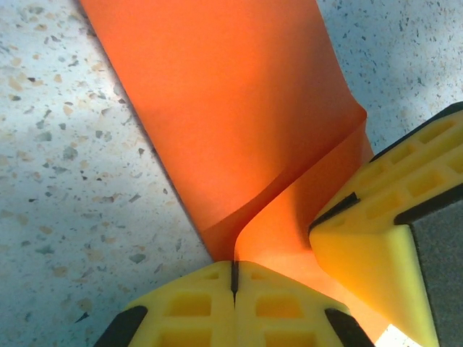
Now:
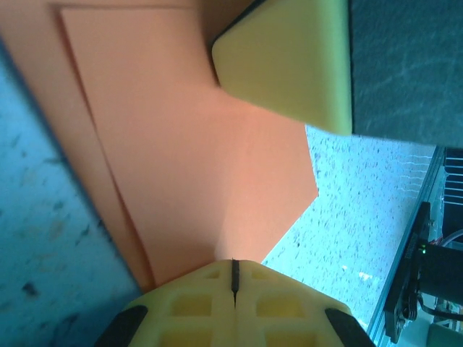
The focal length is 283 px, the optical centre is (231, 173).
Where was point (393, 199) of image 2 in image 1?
out of view
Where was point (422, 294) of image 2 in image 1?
out of view
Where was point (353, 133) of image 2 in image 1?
moved
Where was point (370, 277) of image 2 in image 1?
out of view
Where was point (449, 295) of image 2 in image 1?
out of view
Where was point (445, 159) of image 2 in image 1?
out of view
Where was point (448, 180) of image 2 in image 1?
out of view
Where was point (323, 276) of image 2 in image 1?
out of view
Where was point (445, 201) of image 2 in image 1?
out of view
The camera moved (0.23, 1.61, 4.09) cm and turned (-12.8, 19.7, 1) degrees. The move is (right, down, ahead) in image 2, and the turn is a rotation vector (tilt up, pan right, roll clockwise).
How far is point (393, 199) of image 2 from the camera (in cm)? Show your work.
Same point in image 1: out of view, so can't triangulate
Depth by eye ≈ 27.9 cm
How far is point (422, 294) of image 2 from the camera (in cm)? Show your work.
Same point in image 1: out of view, so can't triangulate
Depth by eye ≈ 36.6 cm
